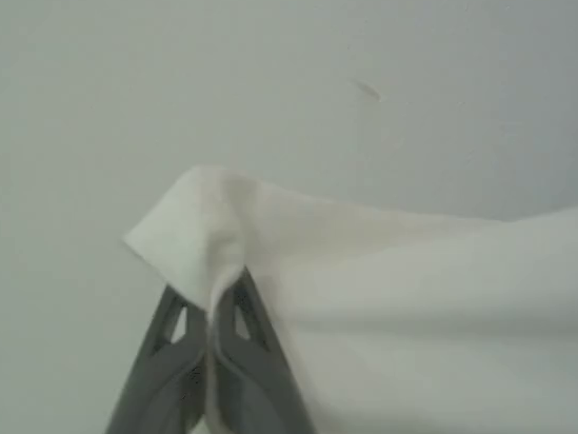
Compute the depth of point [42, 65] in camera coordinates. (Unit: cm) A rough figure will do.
Around 31 centimetres
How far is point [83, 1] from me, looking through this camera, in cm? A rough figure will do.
Around 31 centimetres
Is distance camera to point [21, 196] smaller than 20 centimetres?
No
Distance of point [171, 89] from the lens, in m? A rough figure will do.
Around 0.32 metres
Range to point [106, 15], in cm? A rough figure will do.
Around 31 centimetres
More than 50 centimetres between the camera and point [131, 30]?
No
